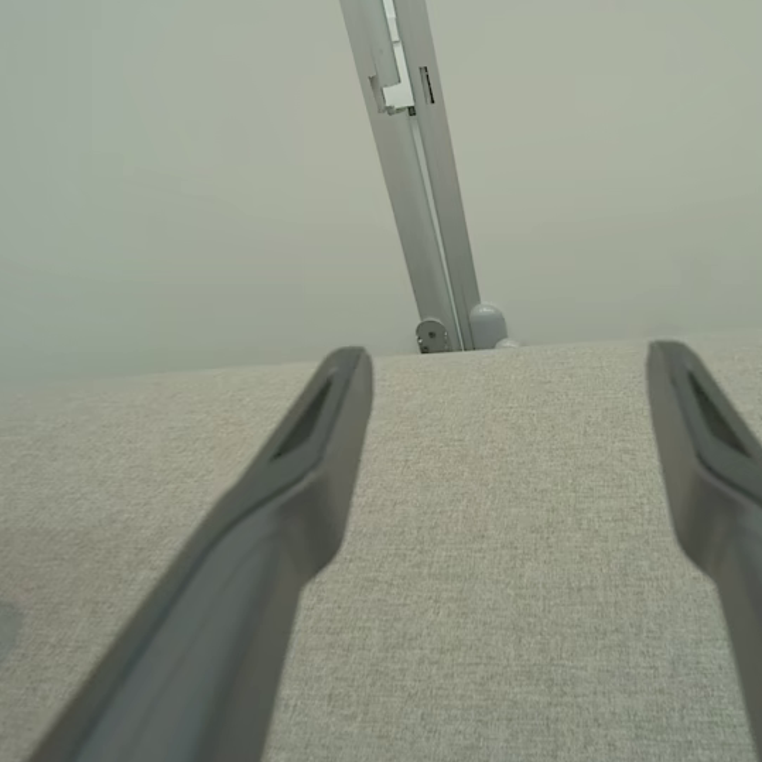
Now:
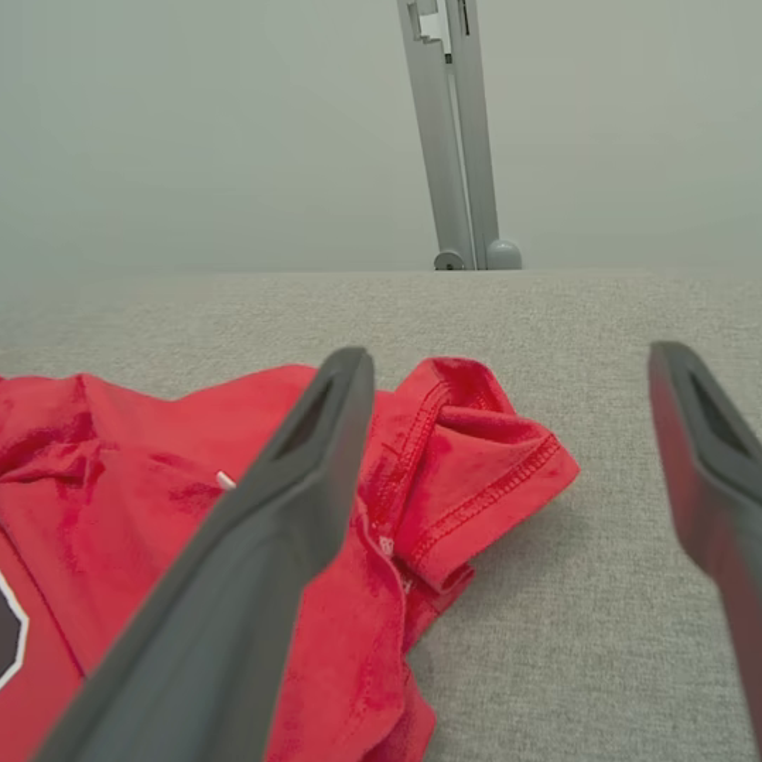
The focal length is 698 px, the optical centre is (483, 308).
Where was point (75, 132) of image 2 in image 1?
[40, 224]
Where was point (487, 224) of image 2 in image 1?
[467, 290]
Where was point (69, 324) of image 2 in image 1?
[24, 446]
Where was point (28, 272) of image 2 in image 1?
[1, 367]
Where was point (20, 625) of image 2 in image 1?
out of view
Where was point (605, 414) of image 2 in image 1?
[594, 531]
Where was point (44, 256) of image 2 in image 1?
[16, 350]
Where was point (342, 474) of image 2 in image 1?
on the gripper
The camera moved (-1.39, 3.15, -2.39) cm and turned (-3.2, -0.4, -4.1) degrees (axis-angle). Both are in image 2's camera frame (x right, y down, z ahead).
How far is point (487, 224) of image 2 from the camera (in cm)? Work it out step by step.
In image 1: (467, 290)
Lens distortion: small
Corrected for the turn = (467, 290) rotated by (3.2, 0.4, 4.1) degrees = (475, 250)
Shift in y = 250 − 224 = 26 px
Pixels from centre = 250 − 308 = -58 px
Depth = (focal length × move down − pixels from centre × move ahead) / shift = (698 × 3.15 − (-58) × (-2.39)) / 26 = (2198.7 − 138.62) / 26 = 2060.08 / 26 = 79.2 cm
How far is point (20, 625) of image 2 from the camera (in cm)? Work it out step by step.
In image 1: out of view, so can't triangulate
Depth by eye ≈ 23.2 cm
